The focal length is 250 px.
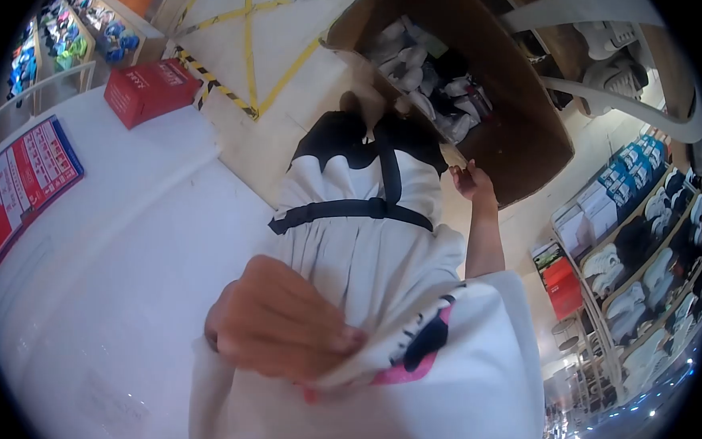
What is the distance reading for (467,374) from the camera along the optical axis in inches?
5.79

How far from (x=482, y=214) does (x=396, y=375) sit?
1.272 ft

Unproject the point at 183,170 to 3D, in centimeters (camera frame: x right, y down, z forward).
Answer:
(-89.0, -26.4, 106.7)

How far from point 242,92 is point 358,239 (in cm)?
124.1

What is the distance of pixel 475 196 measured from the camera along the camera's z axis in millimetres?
471

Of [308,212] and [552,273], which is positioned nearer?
[308,212]

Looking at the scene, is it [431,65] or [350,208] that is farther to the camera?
[431,65]

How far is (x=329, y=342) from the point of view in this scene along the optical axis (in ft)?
0.448

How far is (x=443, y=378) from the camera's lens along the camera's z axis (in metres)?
0.145

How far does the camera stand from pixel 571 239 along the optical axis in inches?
38.97

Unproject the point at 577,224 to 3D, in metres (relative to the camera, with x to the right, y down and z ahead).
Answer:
(1.332, 0.022, 0.970)

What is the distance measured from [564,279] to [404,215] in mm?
1458

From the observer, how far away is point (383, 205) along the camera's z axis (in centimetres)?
33.5

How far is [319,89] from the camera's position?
1.110 metres

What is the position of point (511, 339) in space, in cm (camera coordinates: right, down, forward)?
(15.6, 11.5, 17.8)

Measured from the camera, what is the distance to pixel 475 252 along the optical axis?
40.5 cm

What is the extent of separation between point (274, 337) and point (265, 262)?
2.10 inches

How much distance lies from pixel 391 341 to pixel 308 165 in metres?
0.299

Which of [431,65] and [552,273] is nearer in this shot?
[431,65]

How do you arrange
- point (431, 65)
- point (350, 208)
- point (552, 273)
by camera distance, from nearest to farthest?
point (350, 208), point (431, 65), point (552, 273)

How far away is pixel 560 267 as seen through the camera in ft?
3.476

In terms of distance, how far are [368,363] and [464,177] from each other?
556 millimetres

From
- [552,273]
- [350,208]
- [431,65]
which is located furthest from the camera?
[552,273]
